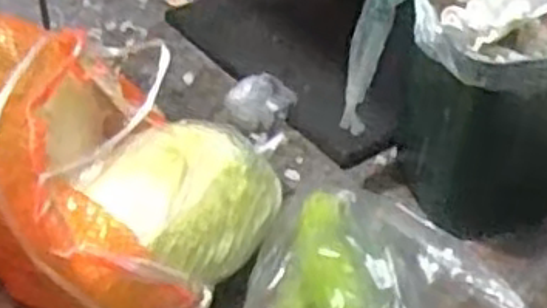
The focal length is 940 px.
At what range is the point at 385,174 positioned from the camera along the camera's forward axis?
124.1cm

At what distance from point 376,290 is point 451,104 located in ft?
0.84

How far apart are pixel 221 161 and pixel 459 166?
0.29m

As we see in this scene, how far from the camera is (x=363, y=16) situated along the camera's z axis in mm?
1074

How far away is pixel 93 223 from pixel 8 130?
0.432 ft

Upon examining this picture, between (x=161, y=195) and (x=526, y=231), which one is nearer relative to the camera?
(x=161, y=195)

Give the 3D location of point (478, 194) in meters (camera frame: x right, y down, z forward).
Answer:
(0.245, 0.048, 1.114)

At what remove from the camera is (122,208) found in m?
0.97

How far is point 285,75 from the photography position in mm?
1367

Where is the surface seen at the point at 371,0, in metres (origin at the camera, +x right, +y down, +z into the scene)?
(0.111, -0.172, 1.063)

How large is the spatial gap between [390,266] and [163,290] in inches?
9.45

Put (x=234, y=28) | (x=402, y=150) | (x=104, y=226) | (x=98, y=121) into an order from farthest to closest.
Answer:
(x=234, y=28), (x=402, y=150), (x=98, y=121), (x=104, y=226)

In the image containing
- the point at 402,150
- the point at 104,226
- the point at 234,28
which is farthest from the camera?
the point at 234,28

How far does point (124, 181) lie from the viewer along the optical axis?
0.98m

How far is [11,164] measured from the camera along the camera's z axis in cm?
85.6

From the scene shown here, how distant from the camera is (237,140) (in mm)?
1055

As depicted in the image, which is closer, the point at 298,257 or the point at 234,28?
the point at 298,257

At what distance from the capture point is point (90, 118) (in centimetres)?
106.5

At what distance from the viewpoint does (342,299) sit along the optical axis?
0.93 meters

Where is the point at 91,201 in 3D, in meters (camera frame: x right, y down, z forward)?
(-0.178, 0.047, 0.941)

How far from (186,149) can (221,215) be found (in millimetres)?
82

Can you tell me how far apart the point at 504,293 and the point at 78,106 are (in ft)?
1.69

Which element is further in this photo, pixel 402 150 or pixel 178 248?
pixel 402 150
